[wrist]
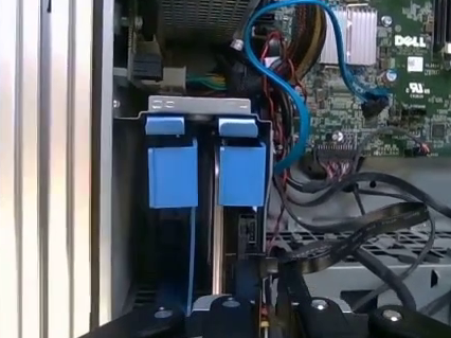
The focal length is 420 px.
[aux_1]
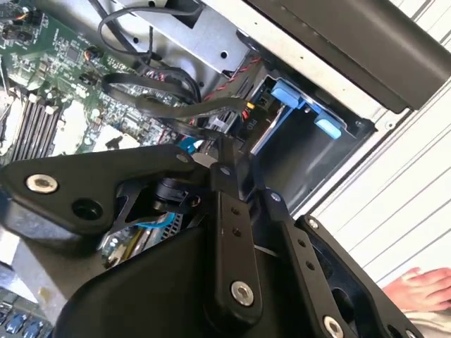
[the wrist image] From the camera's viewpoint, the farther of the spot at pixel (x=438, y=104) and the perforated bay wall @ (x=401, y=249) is the spot at pixel (x=438, y=104).
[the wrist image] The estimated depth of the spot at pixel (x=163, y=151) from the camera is 0.18 m.
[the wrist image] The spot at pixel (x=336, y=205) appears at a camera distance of 0.34 m.
